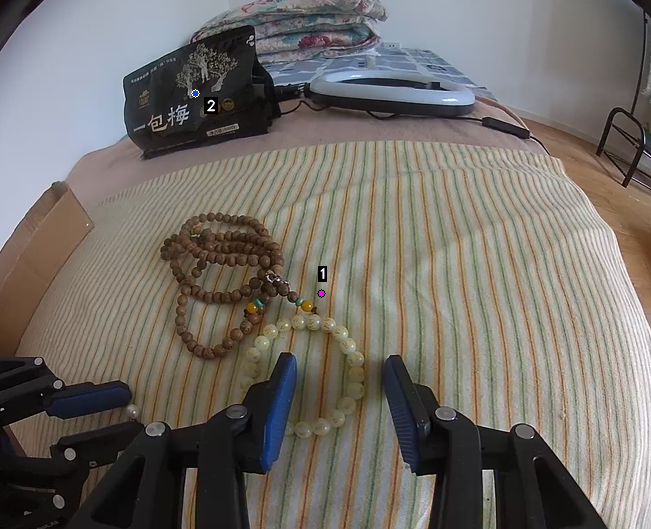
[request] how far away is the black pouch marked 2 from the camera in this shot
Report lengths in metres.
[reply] 0.282 m
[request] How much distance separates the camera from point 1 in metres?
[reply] 0.148 m
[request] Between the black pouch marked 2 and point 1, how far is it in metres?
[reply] 0.324 m
